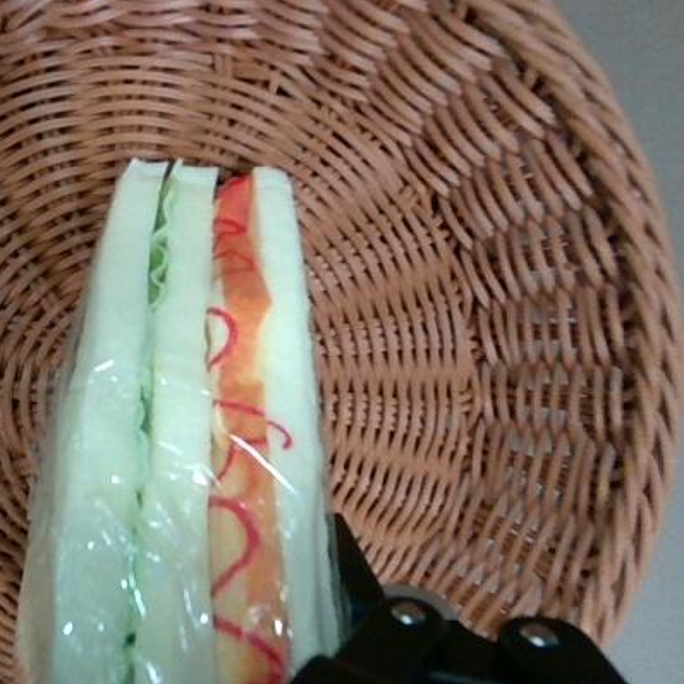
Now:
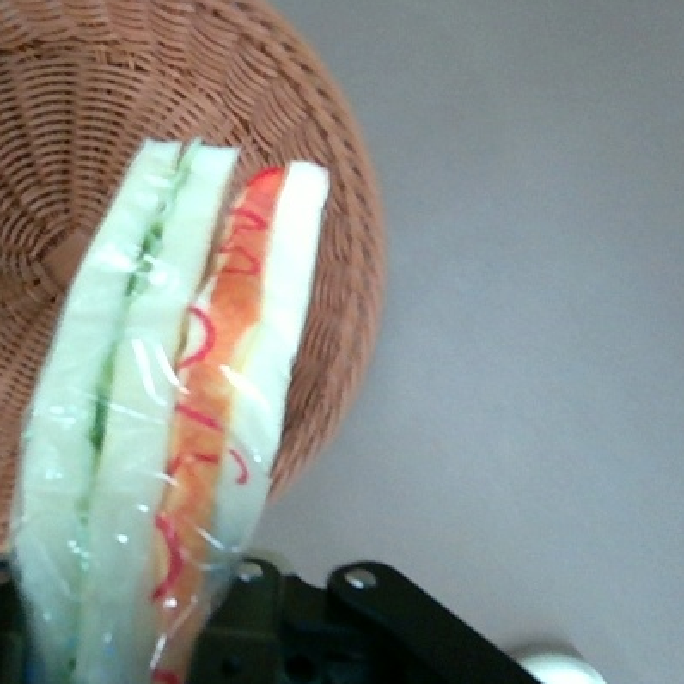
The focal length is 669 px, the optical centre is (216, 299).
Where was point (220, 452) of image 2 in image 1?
moved
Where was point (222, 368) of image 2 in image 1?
moved
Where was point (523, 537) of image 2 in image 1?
out of view
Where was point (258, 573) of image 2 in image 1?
on the gripper
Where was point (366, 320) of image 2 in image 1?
[641, 543]
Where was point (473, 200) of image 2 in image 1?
out of view
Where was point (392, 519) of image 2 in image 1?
out of view
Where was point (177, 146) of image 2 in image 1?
moved
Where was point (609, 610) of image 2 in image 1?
out of view
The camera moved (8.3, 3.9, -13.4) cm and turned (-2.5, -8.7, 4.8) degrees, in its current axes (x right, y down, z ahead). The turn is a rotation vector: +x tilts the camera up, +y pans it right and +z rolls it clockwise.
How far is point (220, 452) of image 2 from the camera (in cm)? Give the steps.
In image 1: it moved, so can't triangulate
Estimated depth: about 11.8 cm
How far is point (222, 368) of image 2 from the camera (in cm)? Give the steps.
In image 1: it moved, so can't triangulate
Estimated depth: about 12.4 cm
